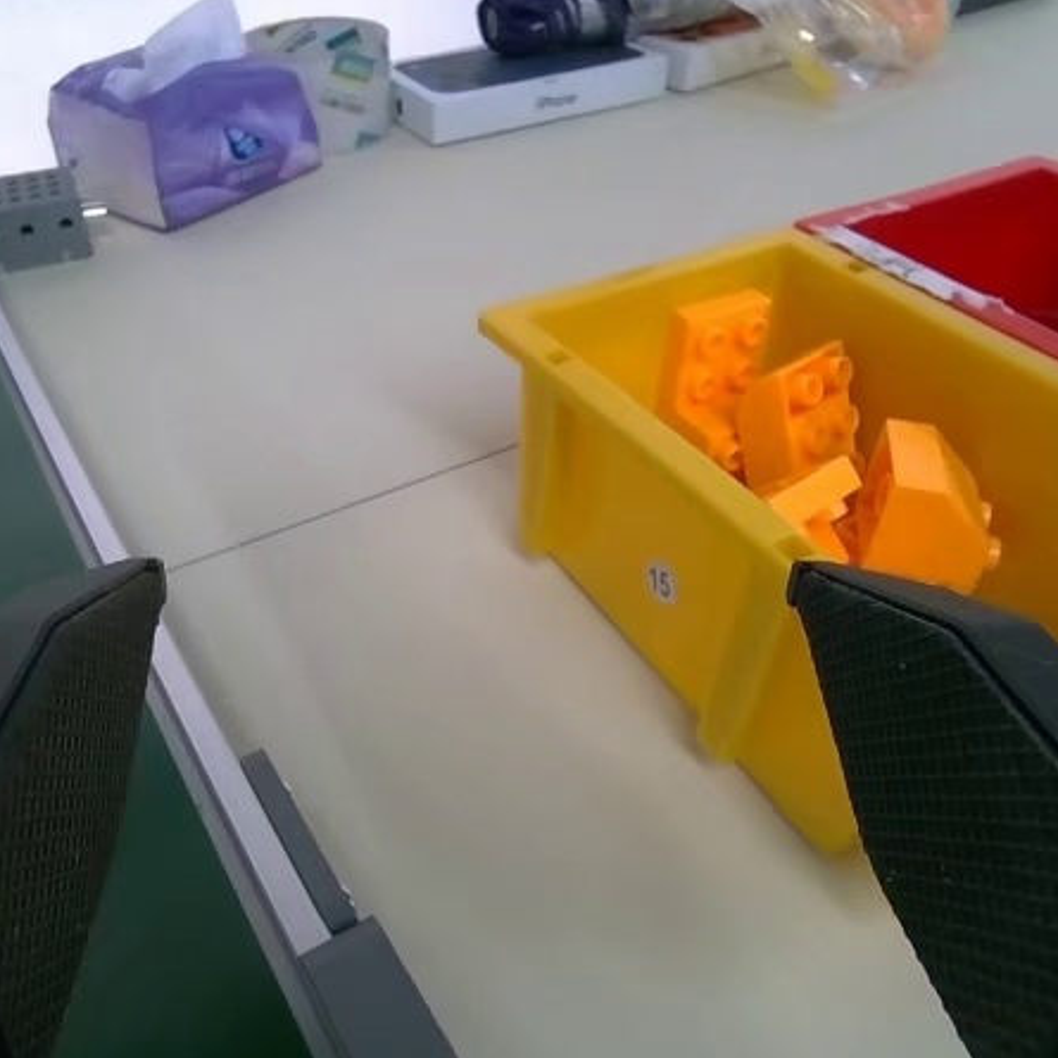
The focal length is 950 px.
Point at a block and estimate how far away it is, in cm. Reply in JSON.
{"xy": [797, 419], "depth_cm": 28.1}
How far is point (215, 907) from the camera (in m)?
0.14
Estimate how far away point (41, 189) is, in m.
0.48
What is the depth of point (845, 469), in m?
0.25
